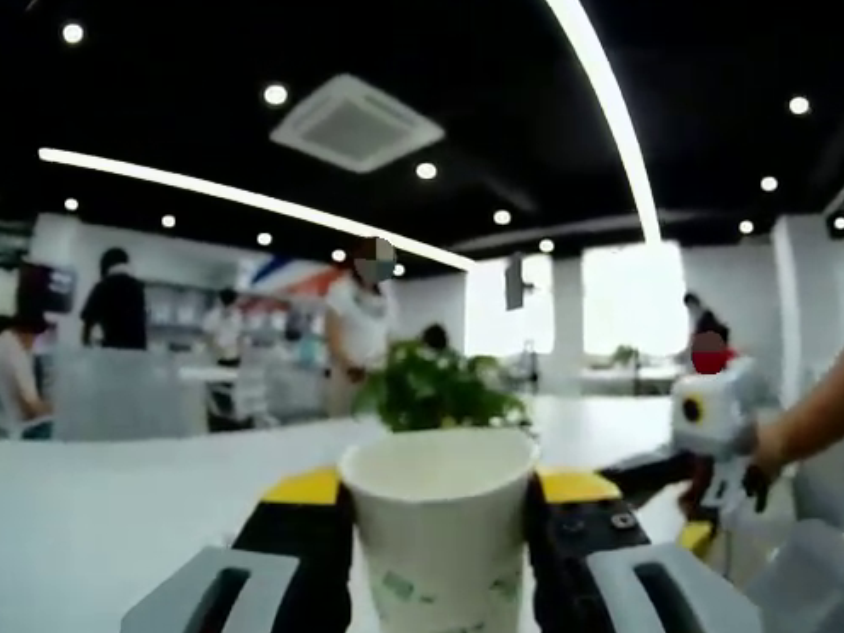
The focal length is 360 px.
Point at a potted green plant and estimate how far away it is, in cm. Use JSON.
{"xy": [424, 390], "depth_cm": 73.8}
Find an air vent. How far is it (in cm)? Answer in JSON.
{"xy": [349, 126], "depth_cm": 219.3}
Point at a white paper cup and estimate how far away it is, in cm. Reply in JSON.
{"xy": [429, 616], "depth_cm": 8.5}
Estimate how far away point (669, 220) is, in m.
4.014
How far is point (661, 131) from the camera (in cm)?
247.6
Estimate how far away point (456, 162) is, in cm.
340.7
